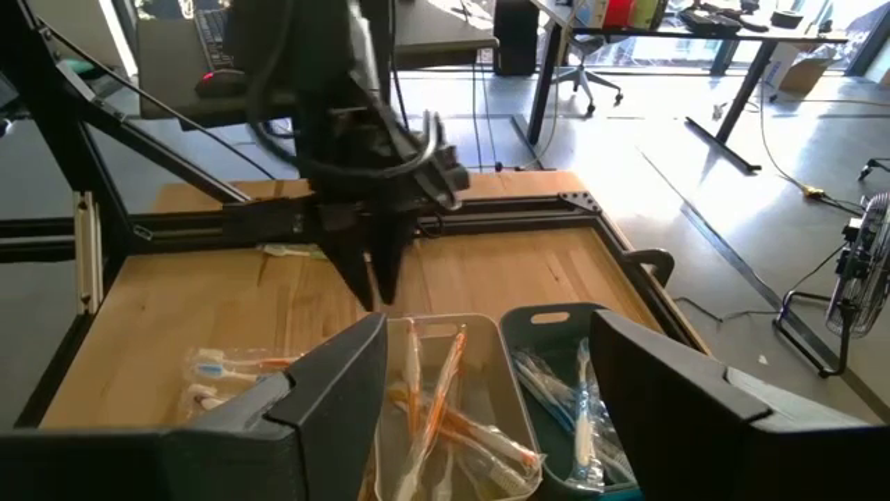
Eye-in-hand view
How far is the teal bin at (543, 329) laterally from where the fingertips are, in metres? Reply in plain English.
Measured left/right from the fingertips, the teal bin at (543, 329) sits 0.093m right.

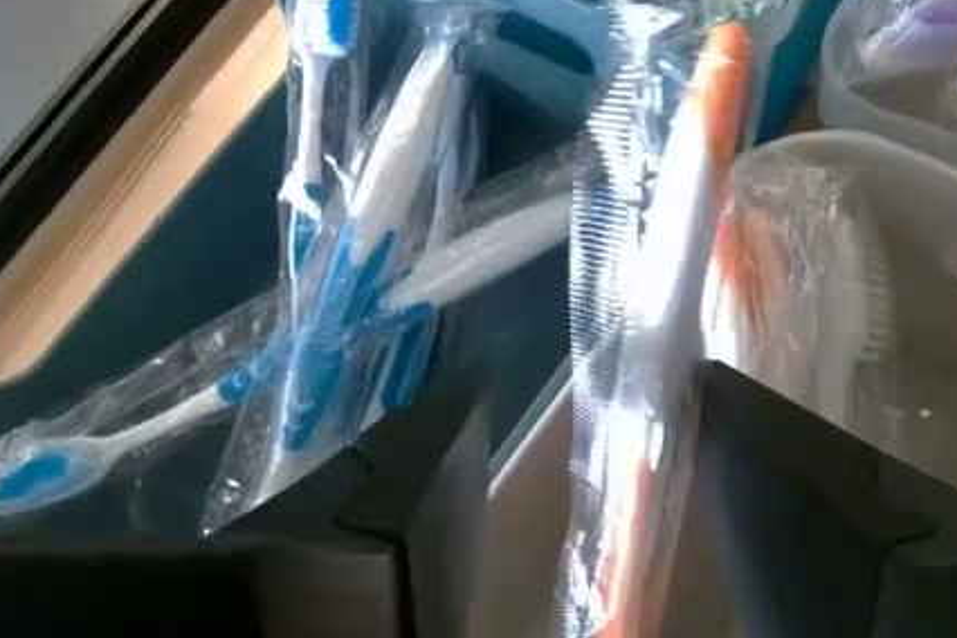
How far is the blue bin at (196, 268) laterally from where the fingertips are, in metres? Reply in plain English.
Measured left/right from the fingertips, the blue bin at (196, 268) sits 0.108m left.

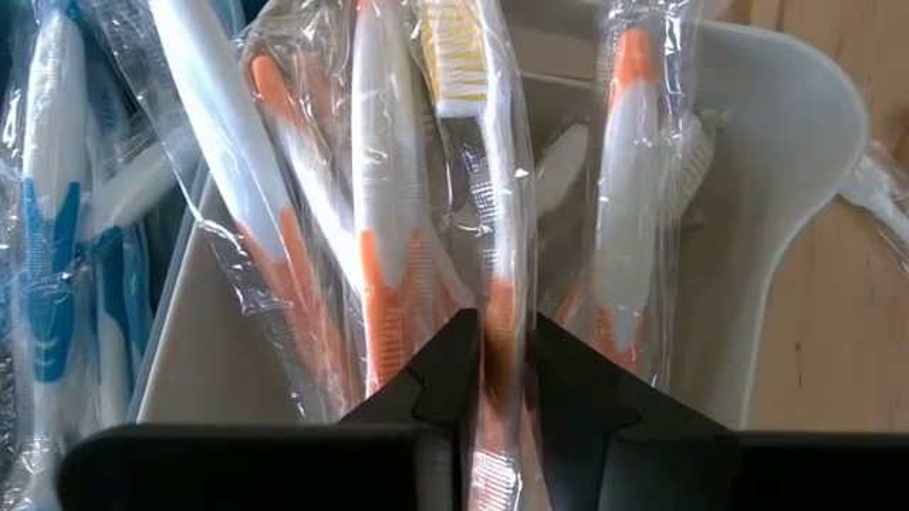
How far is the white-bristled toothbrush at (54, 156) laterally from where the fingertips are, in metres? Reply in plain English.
Measured left/right from the fingertips, the white-bristled toothbrush at (54, 156) sits 0.128m left.

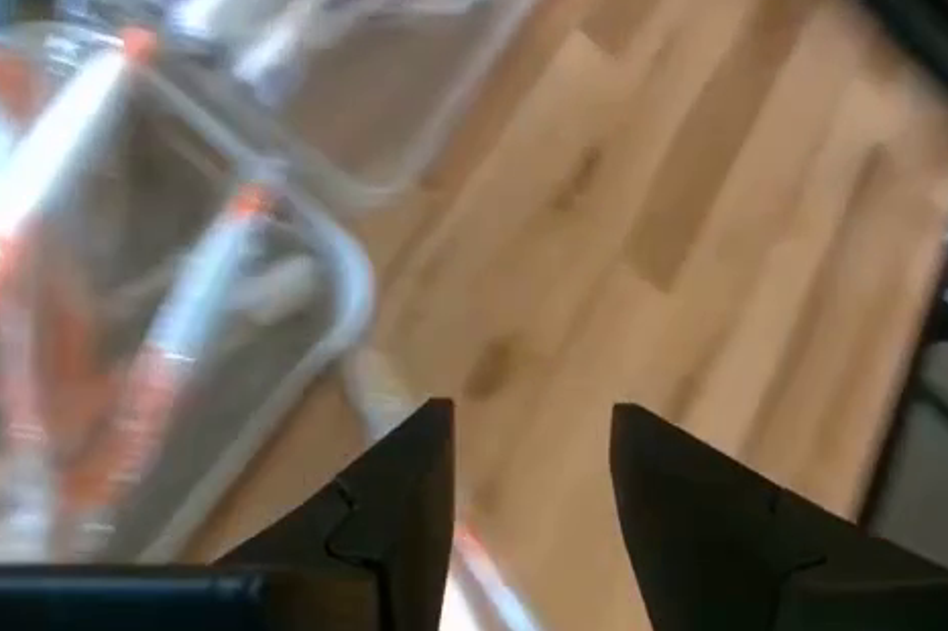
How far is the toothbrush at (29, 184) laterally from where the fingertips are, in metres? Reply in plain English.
Measured left/right from the fingertips, the toothbrush at (29, 184) sits 0.139m left.

